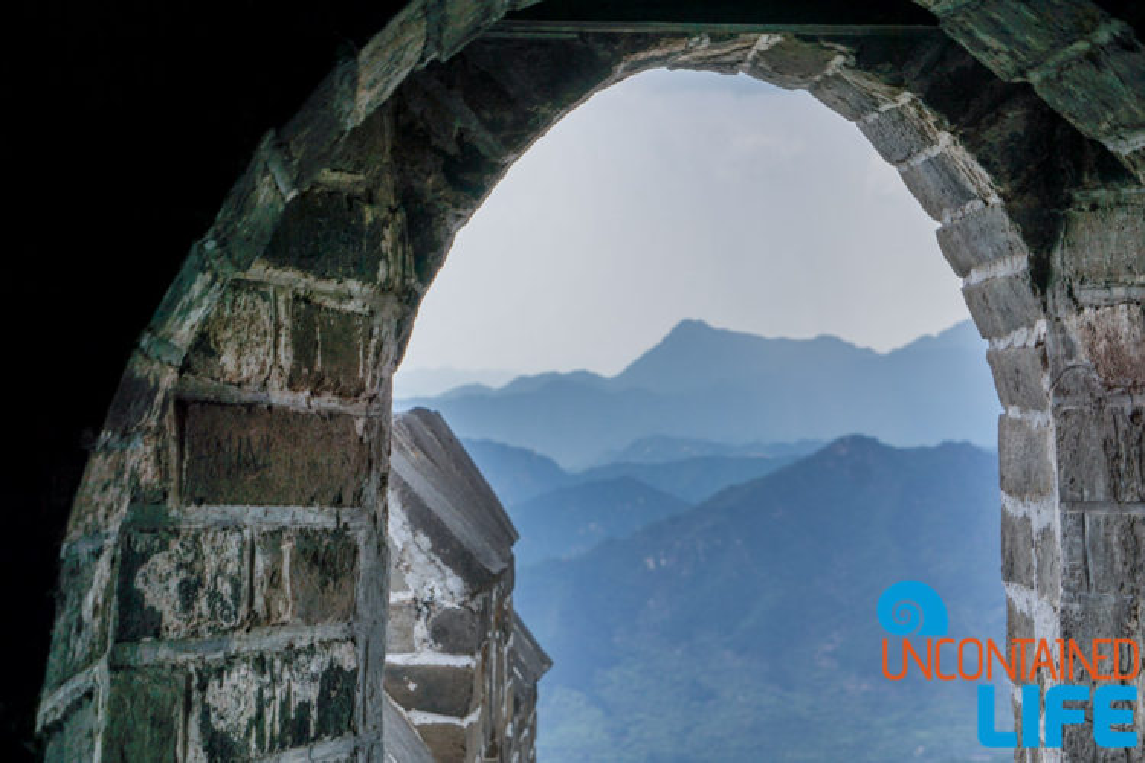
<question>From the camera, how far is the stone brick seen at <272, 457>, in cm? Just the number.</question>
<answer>251</answer>
